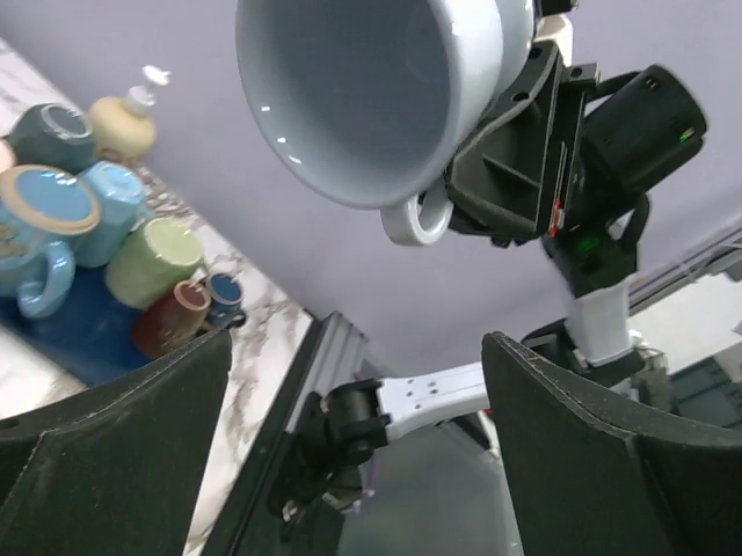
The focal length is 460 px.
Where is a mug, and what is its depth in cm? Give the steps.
Position in the image: (160, 255)
Edges: (110, 292), (191, 232)
Span in the image = sqrt((191 - 110)^2 + (292 - 232)^2) = 101 px
Physical span: about 11.9 cm
Distance from the camera = focal length * physical span / span in the image = 460 * 11.9 / 101 = 54.2 cm
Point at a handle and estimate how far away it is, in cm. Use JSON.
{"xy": [42, 294], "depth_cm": 45.3}
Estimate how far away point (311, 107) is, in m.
0.172
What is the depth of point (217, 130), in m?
0.726
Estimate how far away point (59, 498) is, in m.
0.070
